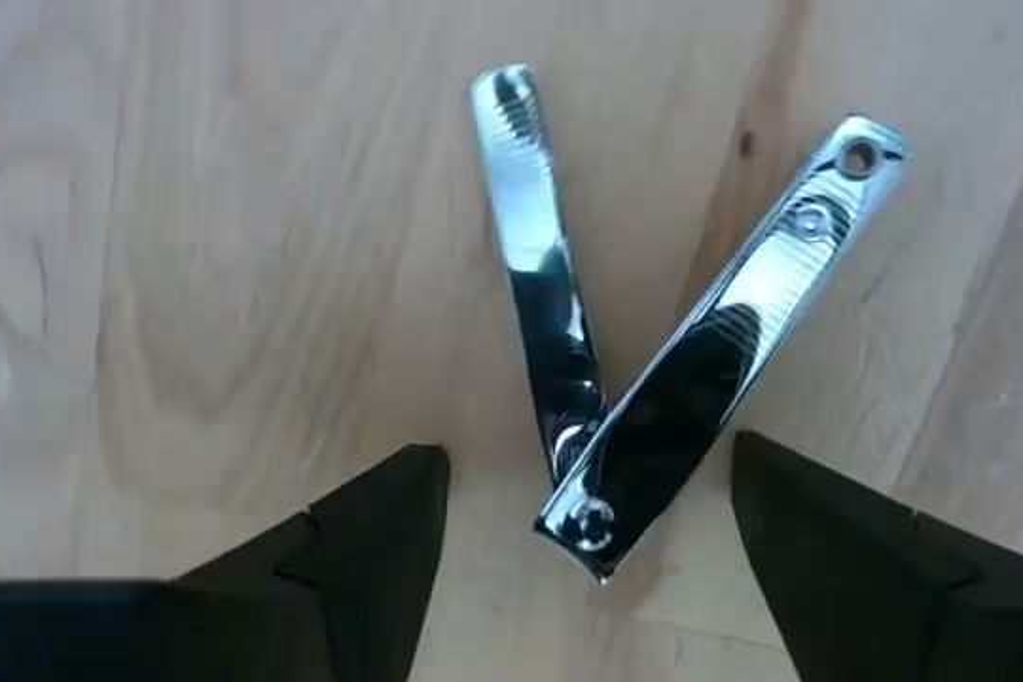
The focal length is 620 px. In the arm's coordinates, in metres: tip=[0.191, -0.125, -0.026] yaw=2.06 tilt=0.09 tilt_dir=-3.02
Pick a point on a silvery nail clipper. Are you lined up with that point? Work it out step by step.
Silvery nail clipper: pixel (675, 360)
Going straight down, the gripper lands at: (584, 453)
Error right in the picture: about 0.012 m
Error up in the picture: about 0.021 m
Picture right, in the arm's axes = (cos(yaw), sin(yaw)) = (cos(2.06), sin(2.06)) = (-0.470, 0.883)
Picture up, in the arm's axes = (-sin(yaw), cos(yaw)) = (-0.883, -0.470)
Move = error right * picture right + error up * picture up = 0.012 * (-0.470, 0.883) + 0.021 * (-0.883, -0.470) = (-0.024, 0.001) m
Goal = tip + move = (0.191, -0.125) + (-0.024, 0.001) = (0.167, -0.124) m
Distance to move = sqrt((-0.024)^2 + 0.001^2) = 0.024 m
Lined up (within 0.02 m)? 0.024 >= 0.02, so no
